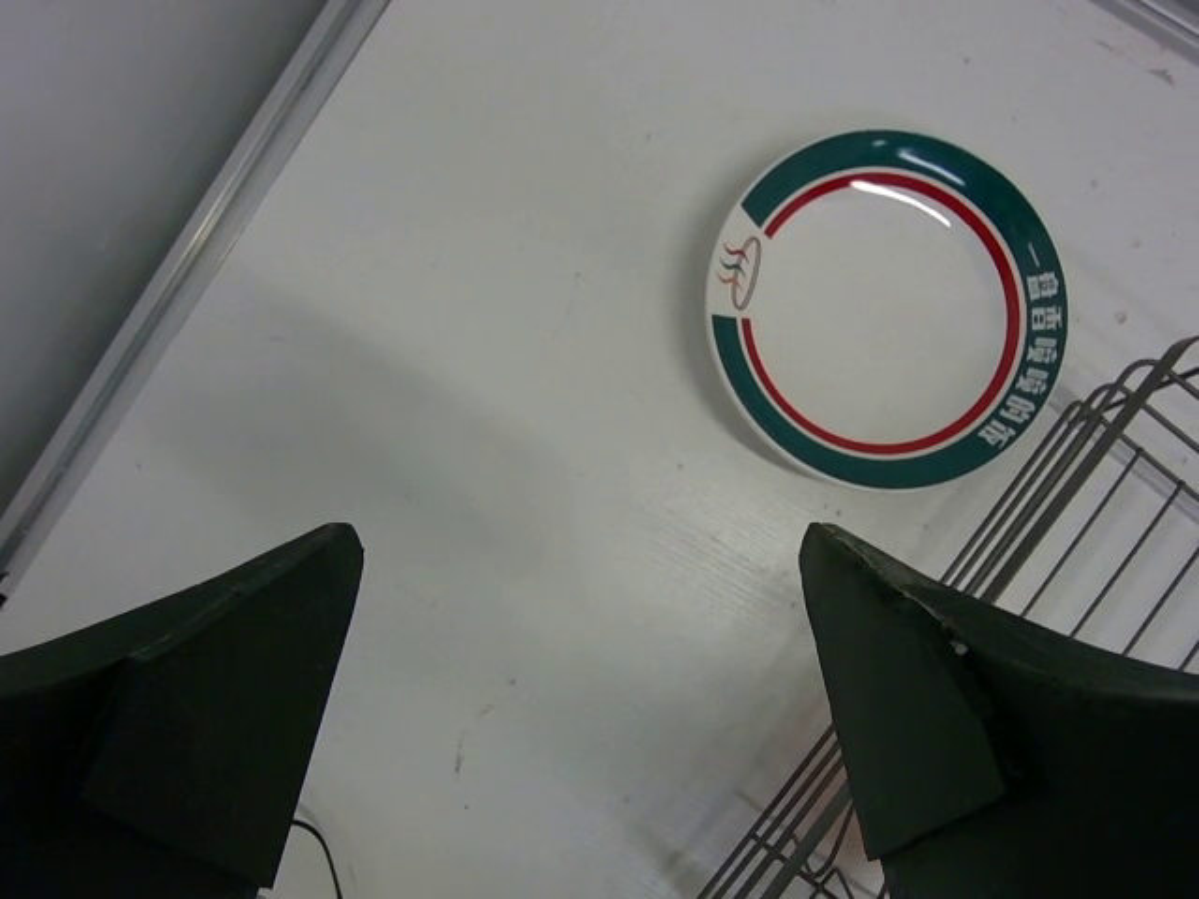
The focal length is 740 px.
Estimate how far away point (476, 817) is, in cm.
40.1
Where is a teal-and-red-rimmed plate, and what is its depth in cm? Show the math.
Location: (888, 313)
Edges: (707, 309), (1066, 309)
Span in the image = 1066 - 707 = 359 px
Actual span ~ 19.8 cm
Distance from the camera = focal length * actual span / span in the image = 740 * 19.8 / 359 = 40.8 cm
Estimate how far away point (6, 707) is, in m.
0.062
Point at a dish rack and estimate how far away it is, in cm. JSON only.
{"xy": [1096, 515], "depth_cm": 41.8}
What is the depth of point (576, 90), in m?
0.423
